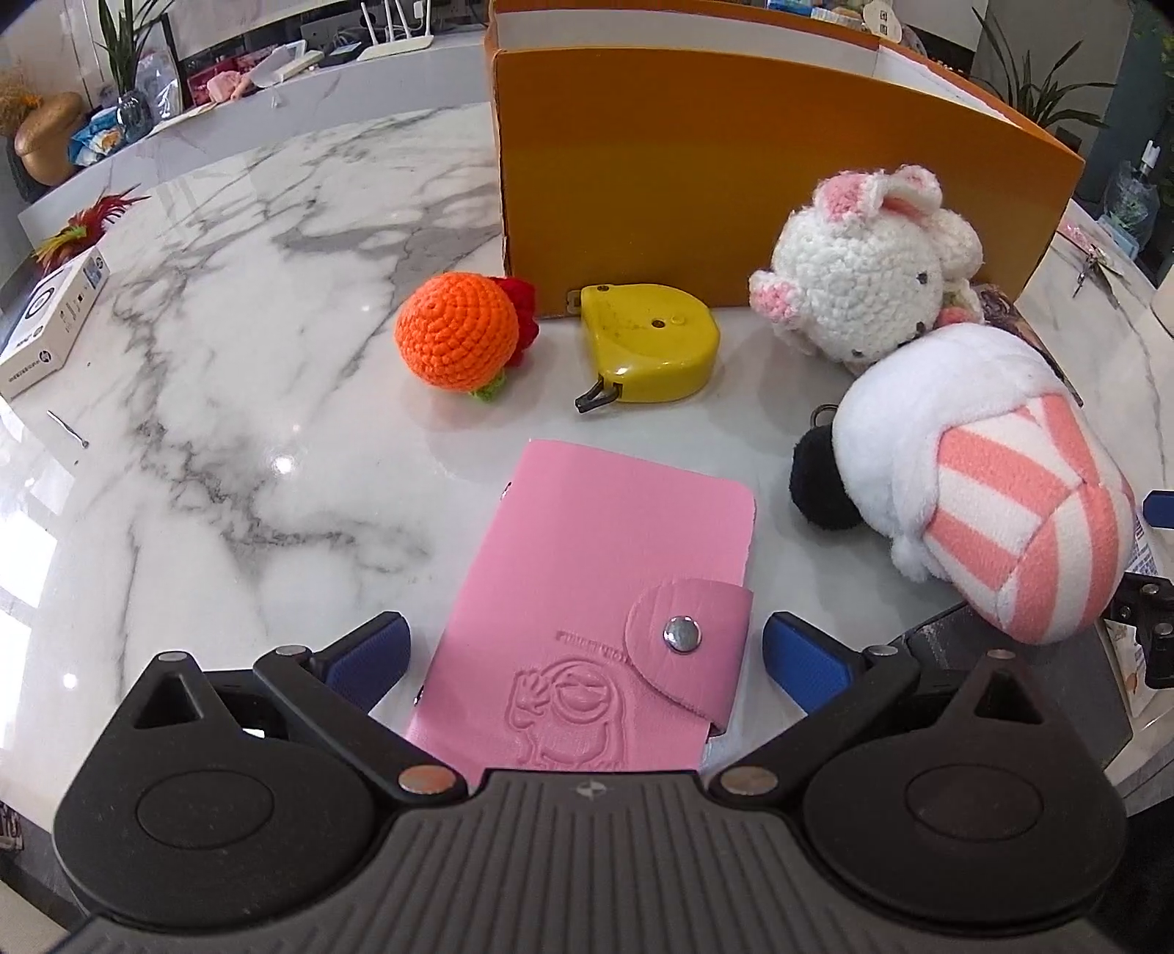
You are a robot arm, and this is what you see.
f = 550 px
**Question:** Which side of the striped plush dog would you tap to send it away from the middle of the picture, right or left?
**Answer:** left

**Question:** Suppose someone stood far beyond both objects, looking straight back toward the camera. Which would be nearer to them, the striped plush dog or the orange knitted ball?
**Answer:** the orange knitted ball

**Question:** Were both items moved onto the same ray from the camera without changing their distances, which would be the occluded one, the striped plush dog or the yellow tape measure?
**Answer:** the yellow tape measure

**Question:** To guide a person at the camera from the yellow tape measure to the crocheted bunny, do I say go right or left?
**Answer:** right

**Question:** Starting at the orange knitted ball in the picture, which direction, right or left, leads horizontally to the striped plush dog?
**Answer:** right

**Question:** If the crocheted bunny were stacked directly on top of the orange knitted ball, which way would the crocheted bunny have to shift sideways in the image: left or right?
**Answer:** left

